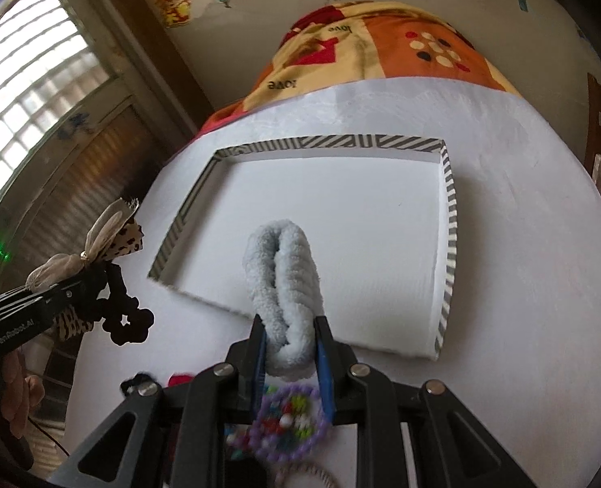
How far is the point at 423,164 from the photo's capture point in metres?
0.275

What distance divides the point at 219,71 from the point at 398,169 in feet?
2.184

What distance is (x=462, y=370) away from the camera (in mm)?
149

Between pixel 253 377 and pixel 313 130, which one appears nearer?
pixel 253 377

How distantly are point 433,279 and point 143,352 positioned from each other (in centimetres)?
34.1

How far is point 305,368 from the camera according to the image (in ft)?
0.328

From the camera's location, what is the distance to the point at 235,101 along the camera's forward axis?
27.78 inches

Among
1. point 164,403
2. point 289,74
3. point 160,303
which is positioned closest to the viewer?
point 164,403

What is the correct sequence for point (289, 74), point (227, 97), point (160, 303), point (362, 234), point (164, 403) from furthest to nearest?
1. point (227, 97)
2. point (289, 74)
3. point (160, 303)
4. point (362, 234)
5. point (164, 403)

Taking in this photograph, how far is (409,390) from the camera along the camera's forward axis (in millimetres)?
66

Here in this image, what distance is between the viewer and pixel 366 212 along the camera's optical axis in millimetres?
264

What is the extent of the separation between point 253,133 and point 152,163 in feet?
1.301

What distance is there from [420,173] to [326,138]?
0.123m

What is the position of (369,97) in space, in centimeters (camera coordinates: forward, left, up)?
(31.2, -10.3, 21.6)

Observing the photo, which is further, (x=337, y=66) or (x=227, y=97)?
(x=227, y=97)

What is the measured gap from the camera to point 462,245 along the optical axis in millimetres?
209

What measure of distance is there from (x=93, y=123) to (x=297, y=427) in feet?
2.262

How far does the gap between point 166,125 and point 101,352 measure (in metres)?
0.637

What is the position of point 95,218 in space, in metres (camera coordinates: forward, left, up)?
(0.433, 0.474, 0.069)

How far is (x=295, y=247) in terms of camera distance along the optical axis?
12.7cm

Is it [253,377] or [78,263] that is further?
[78,263]

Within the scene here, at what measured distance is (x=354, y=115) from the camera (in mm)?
316

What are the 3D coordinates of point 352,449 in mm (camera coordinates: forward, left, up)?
(140, -43, -157)
